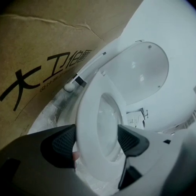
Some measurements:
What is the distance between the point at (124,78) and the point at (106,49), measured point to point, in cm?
Best guess: 31.8 cm.

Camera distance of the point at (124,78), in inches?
Around 12.4 in.

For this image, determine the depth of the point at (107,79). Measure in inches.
Close to 12.5 in.

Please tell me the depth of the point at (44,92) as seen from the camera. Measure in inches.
Close to 6.1 in.

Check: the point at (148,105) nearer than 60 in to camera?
yes

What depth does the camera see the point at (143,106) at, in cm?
Roughly 77.0 cm from the viewpoint.

